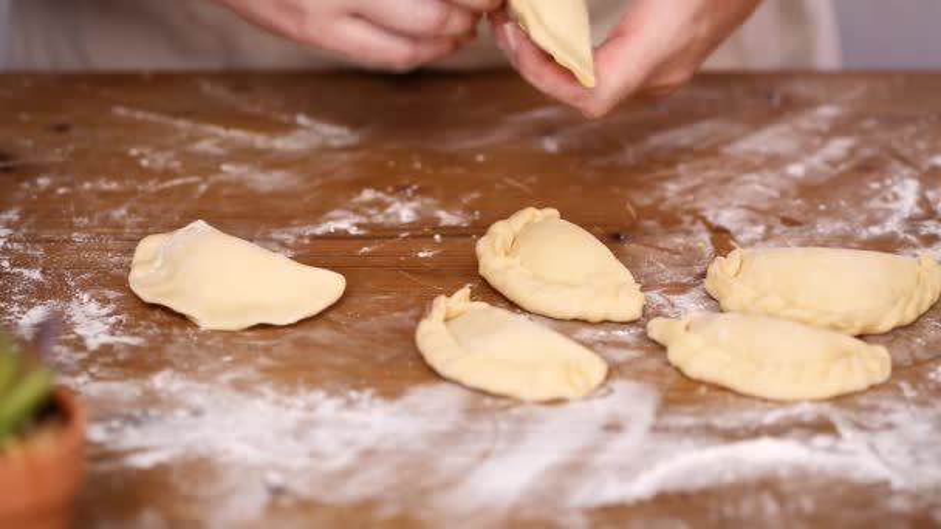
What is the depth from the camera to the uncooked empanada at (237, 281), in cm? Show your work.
Edges: (140, 240), (323, 311)
Real size parallel to the image plane ≈ 10.2 cm
Apparent size = √((323 − 140)² + (311 − 240)²) = 196 px
Focal length ≈ 2030 px
Distance from the camera = focal length × real size ÷ apparent size = 2030 × 10.2 ÷ 196 = 105.6 cm
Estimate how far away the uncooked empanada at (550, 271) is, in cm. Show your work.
Edges: (494, 222), (635, 320)
Real size parallel to the image plane ≈ 9.0 cm
Apparent size = √((635 − 494)² + (320 − 222)²) = 172 px
Distance from the camera = focal length × real size ÷ apparent size = 2030 × 9.0 ÷ 172 = 106.2 cm
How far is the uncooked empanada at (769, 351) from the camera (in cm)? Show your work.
Edges: (646, 331), (891, 375)
Real size parallel to the image plane ≈ 12.2 cm
Apparent size = √((891 − 646)² + (375 − 331)²) = 249 px
Distance from the camera = focal length × real size ÷ apparent size = 2030 × 12.2 ÷ 249 = 99.5 cm
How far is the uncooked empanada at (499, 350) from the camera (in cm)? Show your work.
Edges: (425, 314), (585, 397)
Real size parallel to the image plane ≈ 8.8 cm
Apparent size = √((585 − 425)² + (397 − 314)²) = 180 px
Distance from the camera = focal length × real size ÷ apparent size = 2030 × 8.8 ÷ 180 = 99.2 cm
